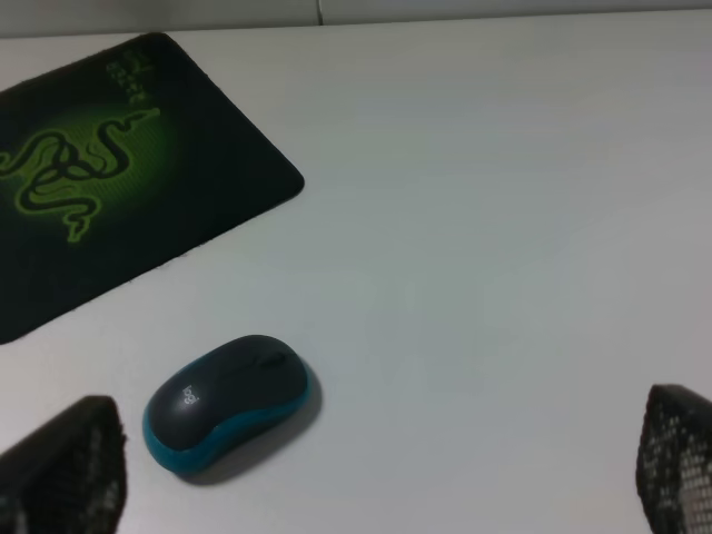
(1) The mouse sits on which side of the fingers, left or right?
Solution: left
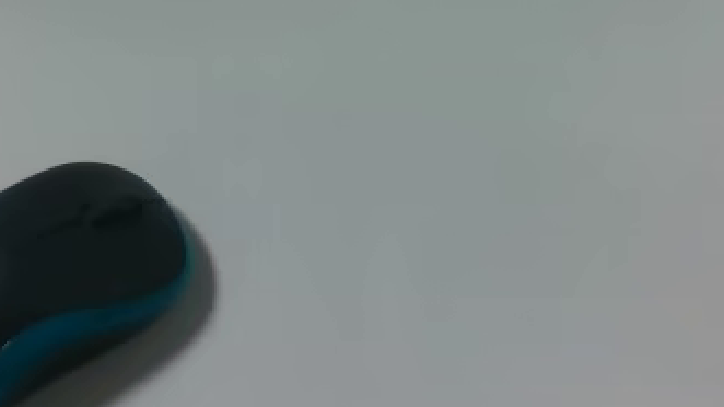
(2) The mouse sits on which side of the fingers, left or right?
Solution: left
